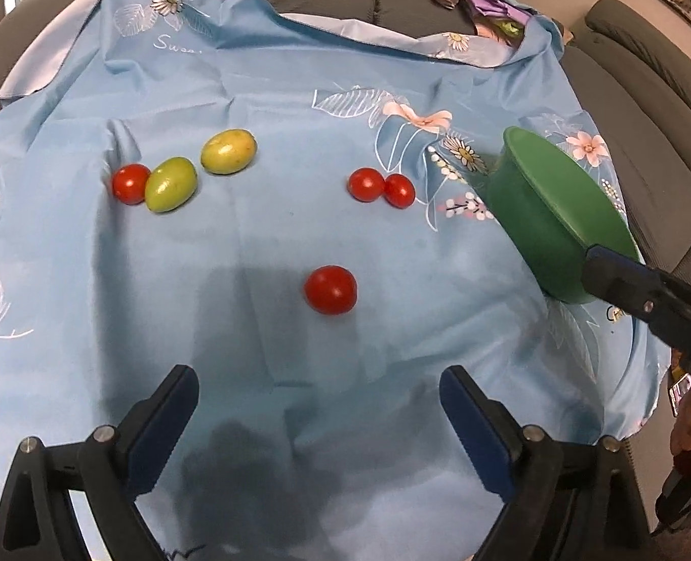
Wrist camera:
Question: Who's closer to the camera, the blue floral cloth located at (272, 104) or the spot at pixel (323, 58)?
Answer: blue floral cloth located at (272, 104)

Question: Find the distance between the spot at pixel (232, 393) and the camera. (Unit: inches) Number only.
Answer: 5.7

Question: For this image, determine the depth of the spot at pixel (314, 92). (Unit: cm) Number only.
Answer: 27.3

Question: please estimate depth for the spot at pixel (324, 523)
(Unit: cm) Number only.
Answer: 11.0

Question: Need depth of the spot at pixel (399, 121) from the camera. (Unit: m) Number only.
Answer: 0.283

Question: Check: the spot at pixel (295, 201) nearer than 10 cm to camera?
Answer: no

